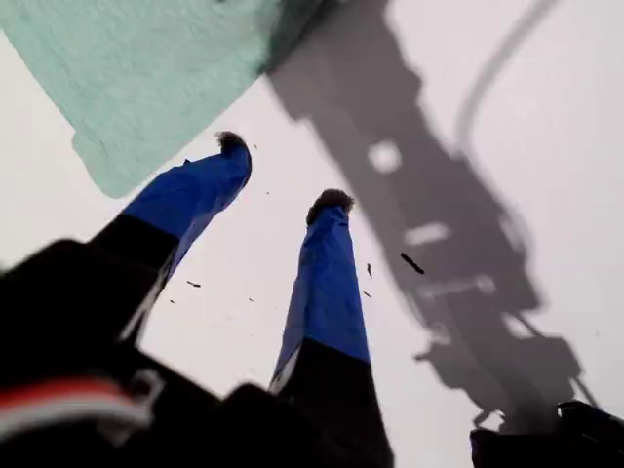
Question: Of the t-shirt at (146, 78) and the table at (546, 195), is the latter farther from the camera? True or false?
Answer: false

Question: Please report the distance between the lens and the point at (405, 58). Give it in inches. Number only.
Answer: 7.3

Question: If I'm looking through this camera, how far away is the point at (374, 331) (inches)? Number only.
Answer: 10.8

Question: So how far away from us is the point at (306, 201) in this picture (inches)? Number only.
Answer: 9.6

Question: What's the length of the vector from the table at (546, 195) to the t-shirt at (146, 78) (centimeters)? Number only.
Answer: 19.2

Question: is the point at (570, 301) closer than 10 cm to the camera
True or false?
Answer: false

